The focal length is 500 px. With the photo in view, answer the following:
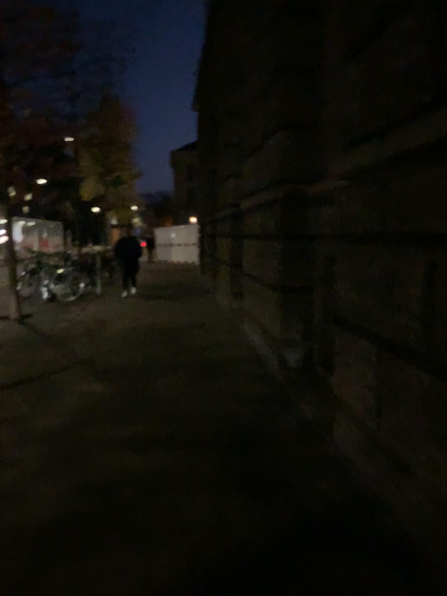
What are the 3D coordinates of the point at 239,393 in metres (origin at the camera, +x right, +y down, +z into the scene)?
(0.15, 0.86, 4.22)

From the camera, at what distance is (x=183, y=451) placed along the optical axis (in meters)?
3.10

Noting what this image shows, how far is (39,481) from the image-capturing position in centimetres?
275

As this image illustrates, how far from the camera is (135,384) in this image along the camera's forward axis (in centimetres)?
456

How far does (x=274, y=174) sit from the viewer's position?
4832 mm

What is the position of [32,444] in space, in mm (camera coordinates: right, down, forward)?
(-1244, 1004, 3271)

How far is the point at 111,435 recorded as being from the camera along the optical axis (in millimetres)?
3379

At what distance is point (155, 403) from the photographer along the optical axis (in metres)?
4.02

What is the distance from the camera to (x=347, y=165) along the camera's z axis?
9.07 ft

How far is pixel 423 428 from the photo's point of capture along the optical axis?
6.66 ft

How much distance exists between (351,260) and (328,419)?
1.17m

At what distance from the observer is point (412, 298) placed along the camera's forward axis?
6.97 feet

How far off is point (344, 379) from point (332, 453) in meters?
0.45

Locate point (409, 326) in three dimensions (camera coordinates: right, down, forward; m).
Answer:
(0.81, 0.15, 2.15)
